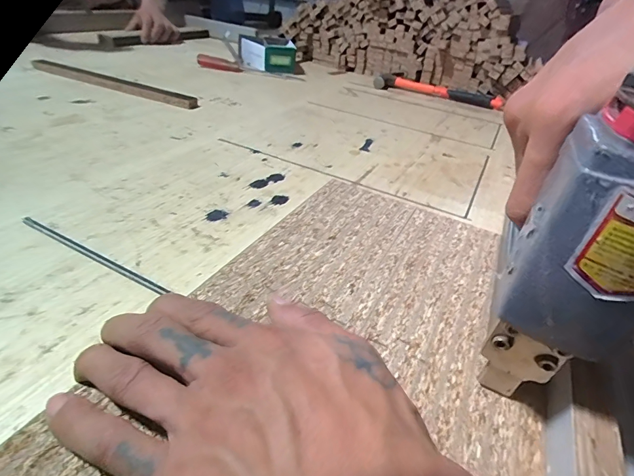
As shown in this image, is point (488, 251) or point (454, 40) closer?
point (488, 251)

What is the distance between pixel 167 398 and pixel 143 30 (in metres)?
0.991

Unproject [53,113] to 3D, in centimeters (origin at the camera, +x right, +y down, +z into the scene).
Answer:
(-33.2, -15.7, 47.2)

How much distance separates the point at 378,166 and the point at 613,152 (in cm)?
35.3

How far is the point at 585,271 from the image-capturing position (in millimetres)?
122

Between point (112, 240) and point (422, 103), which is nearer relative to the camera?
point (112, 240)

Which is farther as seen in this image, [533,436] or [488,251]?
[488,251]

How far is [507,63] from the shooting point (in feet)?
2.466

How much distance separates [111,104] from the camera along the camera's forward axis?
531 millimetres

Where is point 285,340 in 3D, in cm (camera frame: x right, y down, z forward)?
(-1.3, 4.4, 16.0)

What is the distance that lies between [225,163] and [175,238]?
5.79 inches

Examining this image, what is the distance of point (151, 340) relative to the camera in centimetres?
15.9

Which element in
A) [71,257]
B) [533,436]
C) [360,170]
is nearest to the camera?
[533,436]

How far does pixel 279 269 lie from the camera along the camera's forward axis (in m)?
0.251

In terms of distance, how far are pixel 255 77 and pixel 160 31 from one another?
0.286 m

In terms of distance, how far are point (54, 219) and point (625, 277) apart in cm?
35.6

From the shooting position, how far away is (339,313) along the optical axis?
0.224 meters

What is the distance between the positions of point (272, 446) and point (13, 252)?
248mm

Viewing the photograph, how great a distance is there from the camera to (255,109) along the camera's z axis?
57.8 cm

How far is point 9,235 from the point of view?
0.907ft

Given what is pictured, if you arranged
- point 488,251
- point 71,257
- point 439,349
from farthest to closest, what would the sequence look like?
point 488,251
point 71,257
point 439,349

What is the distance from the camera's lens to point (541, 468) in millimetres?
163

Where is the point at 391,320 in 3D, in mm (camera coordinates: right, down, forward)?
(44, 49, 224)
